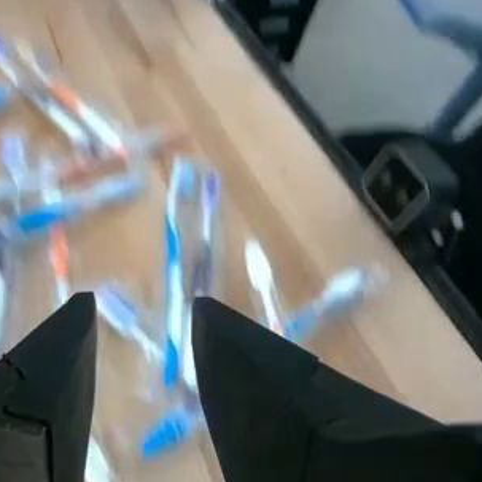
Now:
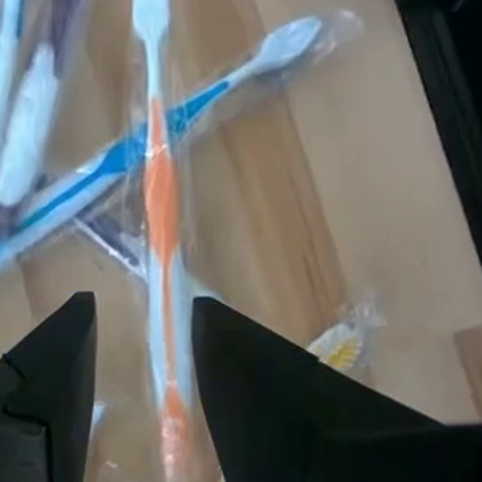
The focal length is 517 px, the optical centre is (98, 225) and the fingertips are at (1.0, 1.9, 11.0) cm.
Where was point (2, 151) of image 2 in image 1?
[183, 356]
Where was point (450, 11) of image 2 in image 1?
[446, 265]
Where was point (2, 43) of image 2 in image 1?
[173, 293]
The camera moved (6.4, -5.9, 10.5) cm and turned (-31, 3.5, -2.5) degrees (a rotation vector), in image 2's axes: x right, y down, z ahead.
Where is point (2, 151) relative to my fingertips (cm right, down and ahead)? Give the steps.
In image 1: (183, 356)
Lens distortion: small
Without the rotation = (183, 356) rotated by (31, -3.5, 2.5) degrees = (151, 72)
Shift in x = 151 - 2 = 149 px
Pixels from centre = 151 - 98 = 53 px
Depth = (focal length * move right - pixels from centre * move ahead) / shift = (517 * 6.4 - 53 * 10.5) / 149 = (3308.8 - 556.5) / 149 = 2752.3 / 149 = 18.5 cm
Right of the camera = (x - centre x) * depth / focal length = (2 - 98) * 18.5 / 517 = -3.4 cm
Down from the camera = (y - centre y) * depth / focal length = (151 - 225) * 18.5 / 517 = -2.6 cm
Offset = (right, down, depth) - fingertips = (-3.4, -2.6, 18.5) - (1.0, 1.9, 11.0) = (-4.4, -4.5, 7.5) cm
Between the fingers? no
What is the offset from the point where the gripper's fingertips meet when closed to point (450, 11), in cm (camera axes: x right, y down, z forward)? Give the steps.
In image 1: (446, 265)
Lens distortion: small, but the shift is too small to rely on once the turn is undone
Depth by eye ~ 22.2 cm
Right of the camera ~ 15.4 cm
Down from the camera ~ -9.3 cm
Offset = (right, down, depth) - fingertips = (15.4, -9.3, 22.2) - (1.0, 1.9, 11.0) = (14.4, -11.2, 11.2) cm
Between the fingers? no
